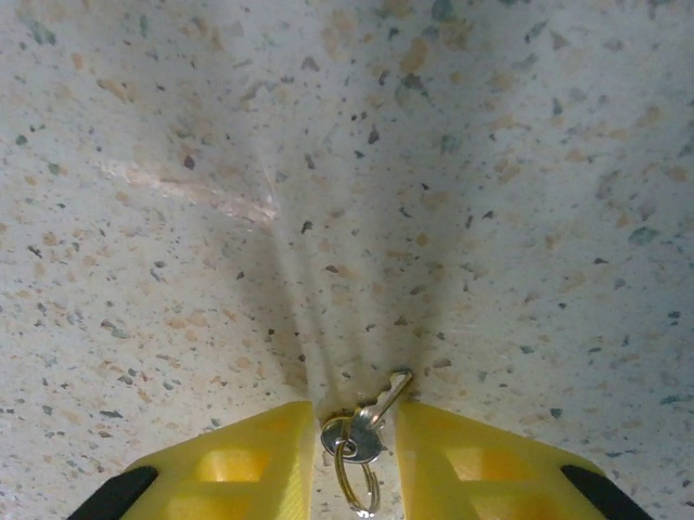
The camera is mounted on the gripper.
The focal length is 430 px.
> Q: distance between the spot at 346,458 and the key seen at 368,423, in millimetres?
Approximately 12 mm
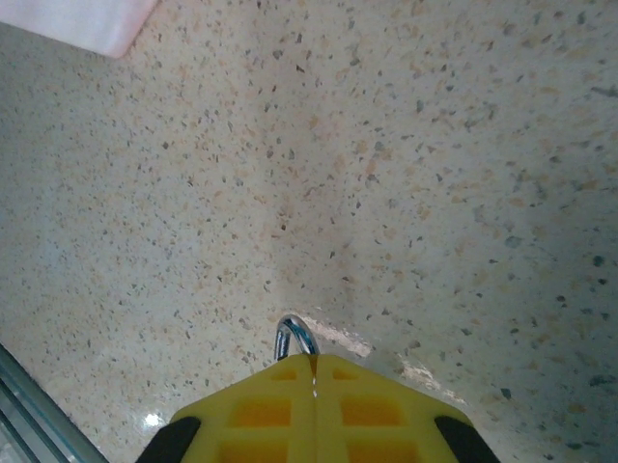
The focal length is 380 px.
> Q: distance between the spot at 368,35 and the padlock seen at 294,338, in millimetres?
Approximately 100 mm
